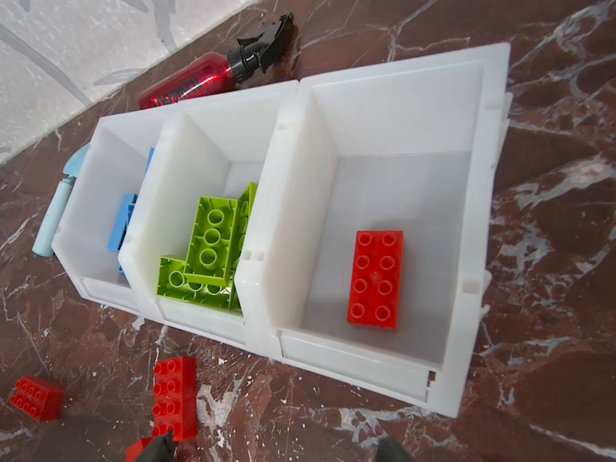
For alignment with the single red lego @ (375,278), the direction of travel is right.
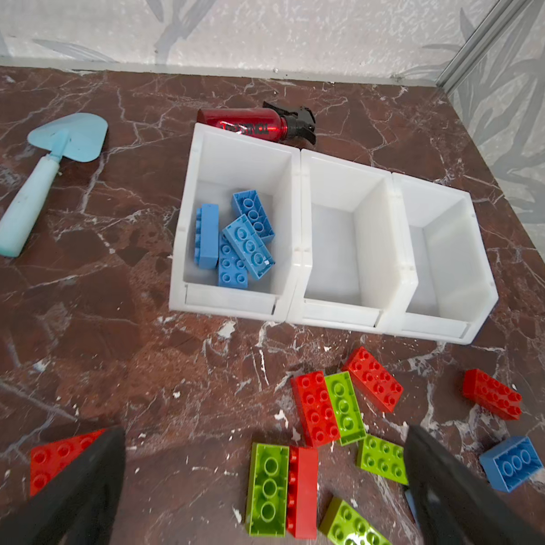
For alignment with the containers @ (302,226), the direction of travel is right.
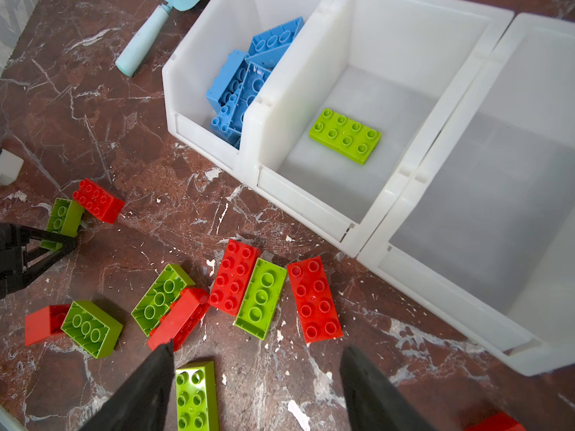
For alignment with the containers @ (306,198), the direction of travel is right.
